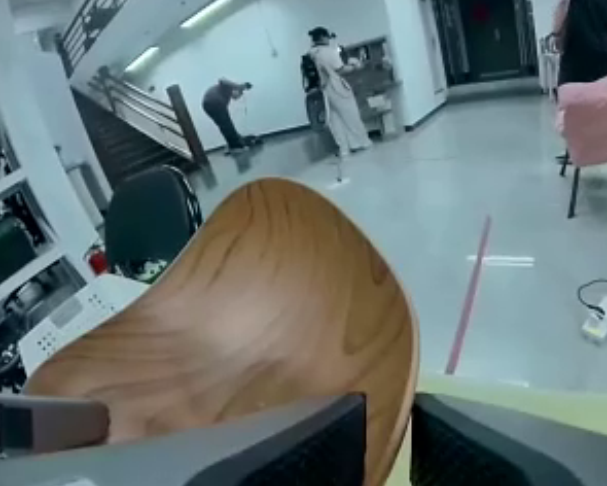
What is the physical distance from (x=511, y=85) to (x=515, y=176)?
413.8cm

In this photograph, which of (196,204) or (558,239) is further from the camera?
(558,239)

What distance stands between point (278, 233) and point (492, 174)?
220.2 centimetres

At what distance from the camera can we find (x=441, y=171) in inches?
87.70

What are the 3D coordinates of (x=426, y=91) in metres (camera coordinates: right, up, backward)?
(1.821, 2.390, -4.283)

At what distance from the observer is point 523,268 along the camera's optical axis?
104.3cm

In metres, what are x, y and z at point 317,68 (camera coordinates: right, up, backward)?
(0.084, 1.853, -3.111)

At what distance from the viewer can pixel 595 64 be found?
1.229 metres

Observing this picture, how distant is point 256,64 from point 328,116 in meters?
2.219

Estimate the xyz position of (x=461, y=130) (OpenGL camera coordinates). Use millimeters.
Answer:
(1761, 1313, -3122)

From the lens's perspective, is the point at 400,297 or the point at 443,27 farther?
the point at 443,27

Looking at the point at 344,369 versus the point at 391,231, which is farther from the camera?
the point at 391,231

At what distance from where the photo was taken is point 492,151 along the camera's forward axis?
227.9 cm

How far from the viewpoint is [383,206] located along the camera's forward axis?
2.007 meters

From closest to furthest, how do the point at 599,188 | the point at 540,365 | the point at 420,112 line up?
the point at 540,365, the point at 599,188, the point at 420,112

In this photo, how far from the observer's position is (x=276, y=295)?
0.195 metres

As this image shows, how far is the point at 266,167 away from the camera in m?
3.730

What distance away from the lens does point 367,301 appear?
15.0 cm

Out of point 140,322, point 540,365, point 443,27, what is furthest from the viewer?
point 443,27

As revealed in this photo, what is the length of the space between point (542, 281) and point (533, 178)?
107.8cm

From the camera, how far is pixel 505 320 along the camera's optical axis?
2.914 ft

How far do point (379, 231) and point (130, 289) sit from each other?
1.376 m

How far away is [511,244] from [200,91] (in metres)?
5.855
